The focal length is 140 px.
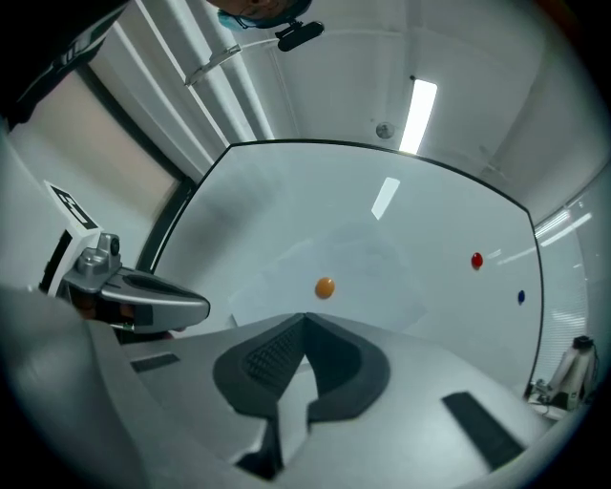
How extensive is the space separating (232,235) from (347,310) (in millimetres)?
277

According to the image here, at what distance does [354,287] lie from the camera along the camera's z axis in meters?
0.219

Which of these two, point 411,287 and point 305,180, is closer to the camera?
point 411,287

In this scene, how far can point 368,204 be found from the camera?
10.92 inches

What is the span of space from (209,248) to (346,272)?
0.301m

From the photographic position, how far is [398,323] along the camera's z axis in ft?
0.605

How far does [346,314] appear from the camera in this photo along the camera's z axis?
20.5 cm

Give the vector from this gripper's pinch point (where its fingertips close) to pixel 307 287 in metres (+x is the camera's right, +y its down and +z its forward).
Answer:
(0.010, 0.023, 0.126)

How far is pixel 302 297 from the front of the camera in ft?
0.745

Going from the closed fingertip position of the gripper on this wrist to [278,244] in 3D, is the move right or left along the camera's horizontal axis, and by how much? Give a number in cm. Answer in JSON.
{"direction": "left", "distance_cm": 4.6}

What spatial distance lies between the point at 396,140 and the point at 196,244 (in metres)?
1.952

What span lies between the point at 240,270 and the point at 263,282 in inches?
2.23

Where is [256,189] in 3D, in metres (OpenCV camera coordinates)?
(-0.127, -0.134, 0.349)

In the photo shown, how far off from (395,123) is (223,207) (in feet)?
6.219

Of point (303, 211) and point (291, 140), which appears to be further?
point (291, 140)

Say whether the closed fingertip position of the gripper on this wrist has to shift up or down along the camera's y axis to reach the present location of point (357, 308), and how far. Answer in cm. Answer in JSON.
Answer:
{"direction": "down", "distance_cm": 5.2}

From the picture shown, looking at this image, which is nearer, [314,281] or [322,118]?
[314,281]

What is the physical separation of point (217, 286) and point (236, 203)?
204 mm

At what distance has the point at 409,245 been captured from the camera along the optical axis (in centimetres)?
23.0

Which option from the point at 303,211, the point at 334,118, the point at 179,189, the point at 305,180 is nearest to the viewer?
the point at 303,211

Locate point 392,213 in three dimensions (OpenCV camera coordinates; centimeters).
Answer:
(17.4, -5.6, 26.1)

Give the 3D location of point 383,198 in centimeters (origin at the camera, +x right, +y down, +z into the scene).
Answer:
(16.5, -9.2, 27.8)

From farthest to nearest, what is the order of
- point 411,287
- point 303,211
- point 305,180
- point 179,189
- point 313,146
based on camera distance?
point 179,189
point 313,146
point 305,180
point 303,211
point 411,287

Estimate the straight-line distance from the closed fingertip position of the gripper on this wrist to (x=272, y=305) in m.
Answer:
0.143

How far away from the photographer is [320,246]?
0.258 metres

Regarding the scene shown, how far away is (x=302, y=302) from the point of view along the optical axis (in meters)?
0.224

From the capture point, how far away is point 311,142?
1.307 feet
